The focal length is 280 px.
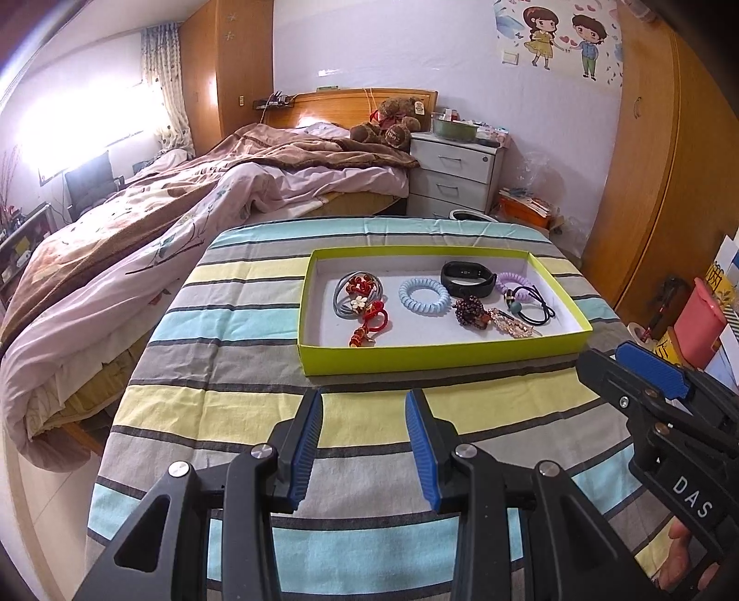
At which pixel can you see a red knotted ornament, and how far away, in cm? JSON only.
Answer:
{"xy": [370, 326], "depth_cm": 26.1}

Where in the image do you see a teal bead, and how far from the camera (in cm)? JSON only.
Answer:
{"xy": [515, 307], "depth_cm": 27.3}

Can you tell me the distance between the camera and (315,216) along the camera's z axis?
874 millimetres

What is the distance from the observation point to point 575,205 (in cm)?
117.7

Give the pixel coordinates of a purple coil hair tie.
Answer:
(515,283)

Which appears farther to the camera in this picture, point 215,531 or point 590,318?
point 590,318

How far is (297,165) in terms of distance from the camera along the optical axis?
34.59 inches

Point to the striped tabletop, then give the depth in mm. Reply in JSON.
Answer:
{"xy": [222, 407], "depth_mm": 194}

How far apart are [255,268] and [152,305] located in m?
0.375

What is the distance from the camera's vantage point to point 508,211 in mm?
1241

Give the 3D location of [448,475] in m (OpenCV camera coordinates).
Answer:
(0.024, 0.044, 0.071)

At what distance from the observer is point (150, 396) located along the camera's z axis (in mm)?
188

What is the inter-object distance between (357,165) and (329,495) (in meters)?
1.145

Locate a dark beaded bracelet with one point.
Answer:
[471, 312]

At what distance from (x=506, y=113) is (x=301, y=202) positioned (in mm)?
1274

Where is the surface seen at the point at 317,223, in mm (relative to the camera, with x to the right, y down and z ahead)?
(-78, -157, 425)

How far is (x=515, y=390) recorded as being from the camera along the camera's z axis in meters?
0.213

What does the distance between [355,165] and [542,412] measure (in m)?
1.105

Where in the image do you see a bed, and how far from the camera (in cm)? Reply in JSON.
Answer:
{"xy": [139, 222], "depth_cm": 57.0}

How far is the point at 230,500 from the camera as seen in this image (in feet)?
0.181

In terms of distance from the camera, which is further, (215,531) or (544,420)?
(544,420)

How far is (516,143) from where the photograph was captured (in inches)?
46.28
